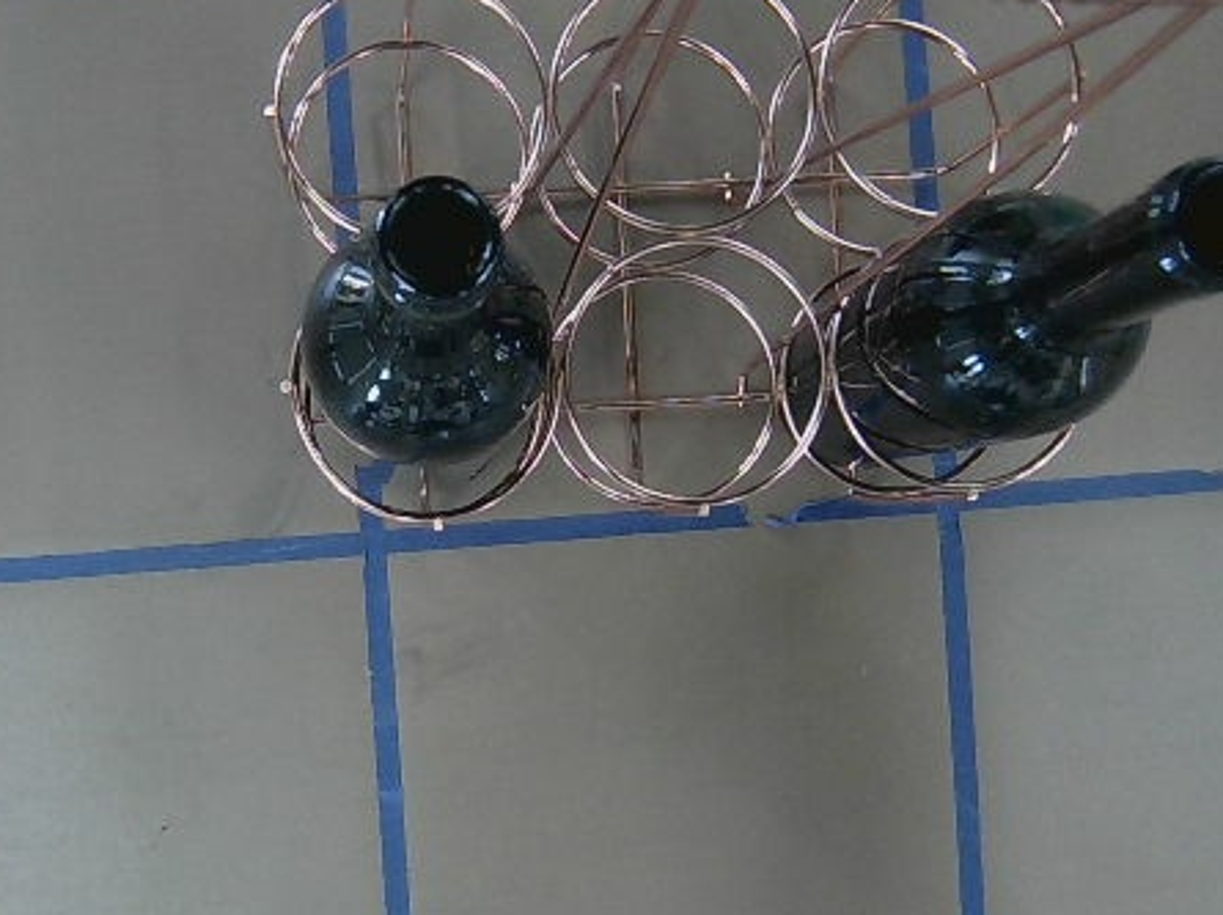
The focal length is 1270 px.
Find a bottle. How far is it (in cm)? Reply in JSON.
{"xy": [427, 322], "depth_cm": 27.3}
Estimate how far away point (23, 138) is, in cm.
50.8
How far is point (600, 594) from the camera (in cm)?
52.0
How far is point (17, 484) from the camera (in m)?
0.51
